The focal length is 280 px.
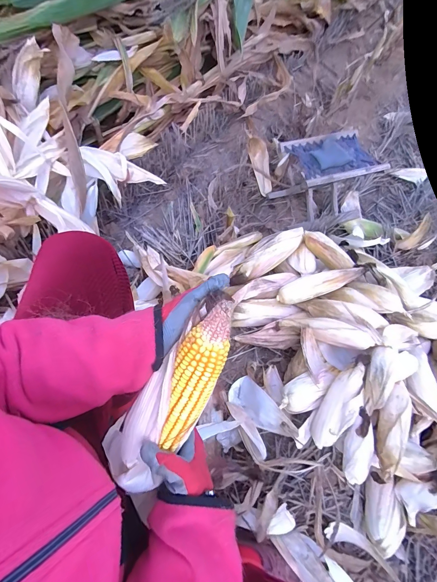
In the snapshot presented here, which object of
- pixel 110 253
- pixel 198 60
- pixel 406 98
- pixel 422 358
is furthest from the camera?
pixel 406 98

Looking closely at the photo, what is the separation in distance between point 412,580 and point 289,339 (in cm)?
54.7

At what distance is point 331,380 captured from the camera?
2.246 ft

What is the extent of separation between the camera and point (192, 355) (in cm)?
29.1

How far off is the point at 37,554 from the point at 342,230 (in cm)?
111.0

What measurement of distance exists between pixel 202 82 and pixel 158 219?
707 mm

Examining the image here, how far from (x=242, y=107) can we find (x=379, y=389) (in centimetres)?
117.9

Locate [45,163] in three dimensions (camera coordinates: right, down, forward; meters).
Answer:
(-0.448, -0.330, 0.736)

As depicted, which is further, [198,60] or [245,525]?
[198,60]

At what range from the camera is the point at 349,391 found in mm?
629

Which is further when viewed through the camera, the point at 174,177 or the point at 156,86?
the point at 156,86

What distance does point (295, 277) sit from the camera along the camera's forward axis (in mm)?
834

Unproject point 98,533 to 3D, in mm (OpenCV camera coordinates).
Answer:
(-89, 181, 211)

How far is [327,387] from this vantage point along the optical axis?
2.217 feet

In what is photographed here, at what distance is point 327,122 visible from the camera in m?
1.403

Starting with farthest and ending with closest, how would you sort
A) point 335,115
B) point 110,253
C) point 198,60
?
point 335,115
point 198,60
point 110,253

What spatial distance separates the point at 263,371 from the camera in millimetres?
776

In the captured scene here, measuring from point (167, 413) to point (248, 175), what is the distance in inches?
36.01

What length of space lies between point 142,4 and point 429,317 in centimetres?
144.8

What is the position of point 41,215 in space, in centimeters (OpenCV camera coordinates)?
(-45.1, -19.3, 72.7)

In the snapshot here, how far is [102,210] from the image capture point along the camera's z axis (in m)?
0.908

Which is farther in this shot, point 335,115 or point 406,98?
point 406,98

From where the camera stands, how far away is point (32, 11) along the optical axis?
0.754 metres
